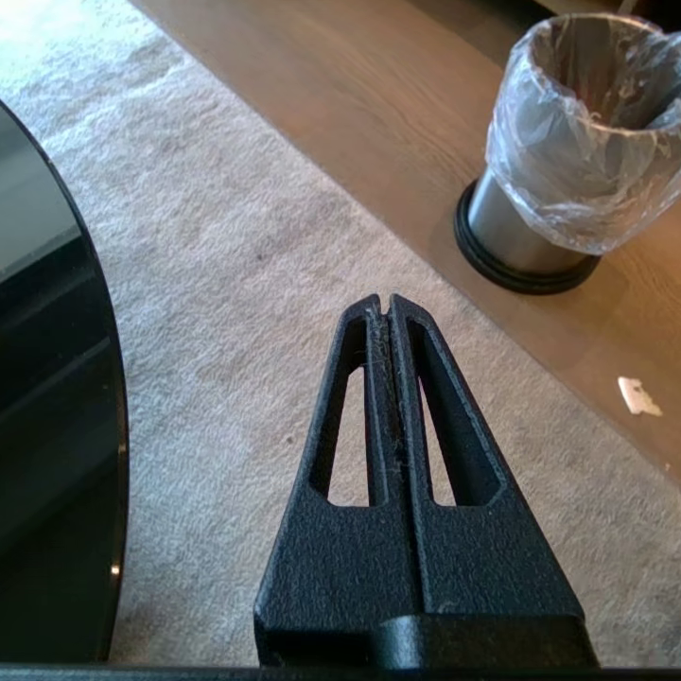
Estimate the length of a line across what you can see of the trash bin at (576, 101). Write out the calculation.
Real size ≈ 24.6 cm
Edges: (519, 42), (673, 201)
Size in pixels = sqrt((673 - 519)^2 + (201 - 42)^2) = 221 px
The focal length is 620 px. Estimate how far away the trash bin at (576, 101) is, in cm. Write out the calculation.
Distance from the camera = focal length * real size / size in pixels = 620 * 24.6 / 221 = 69.0 cm
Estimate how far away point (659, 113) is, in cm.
71.9
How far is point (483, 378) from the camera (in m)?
0.832
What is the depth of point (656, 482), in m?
0.778
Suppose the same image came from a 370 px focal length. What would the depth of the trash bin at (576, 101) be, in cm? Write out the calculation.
Distance from the camera = focal length * real size / size in pixels = 370 * 24.6 / 221 = 41.2 cm
